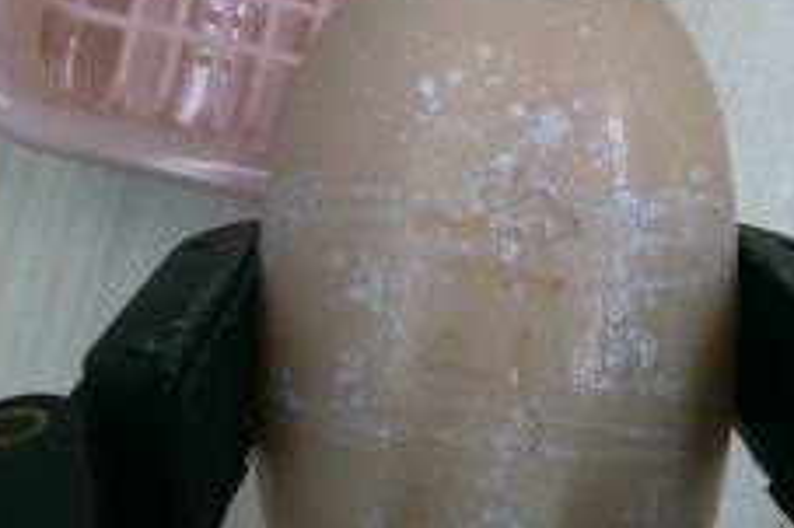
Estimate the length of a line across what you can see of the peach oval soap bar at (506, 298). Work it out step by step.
Real size ~ 4.9 cm
Edge pixels: (264, 293), (736, 303)
Size in the image = sqrt((736 - 264)**2 + (303 - 293)**2) = 472 px
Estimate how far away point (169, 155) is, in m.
0.129
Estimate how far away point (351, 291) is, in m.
0.073
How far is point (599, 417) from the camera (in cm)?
7.1
